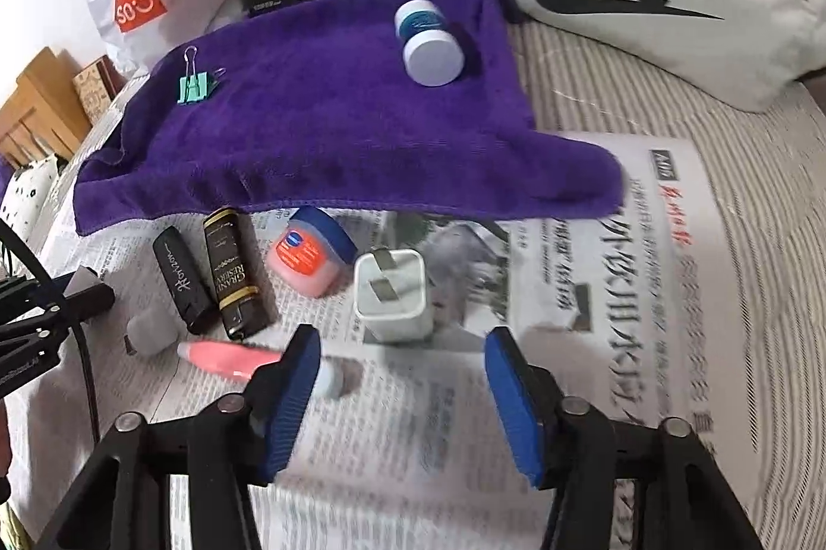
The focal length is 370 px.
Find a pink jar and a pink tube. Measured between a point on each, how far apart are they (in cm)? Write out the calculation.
Pink jar: pixel (313, 250), depth ≈ 15.6 cm
Pink tube: pixel (231, 360), depth ≈ 14.4 cm
Gap in the image plane ≈ 6.2 cm
Depth gap = 15.6 - 14.4 = 1.2 cm
Distance = sqrt(gap in the image plane^2 + depth gap^2) = sqrt(6.2^2 + 1.2^2) = 6.3 cm
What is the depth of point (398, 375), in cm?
14.0
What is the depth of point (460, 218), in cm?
17.3
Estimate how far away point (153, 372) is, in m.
0.15
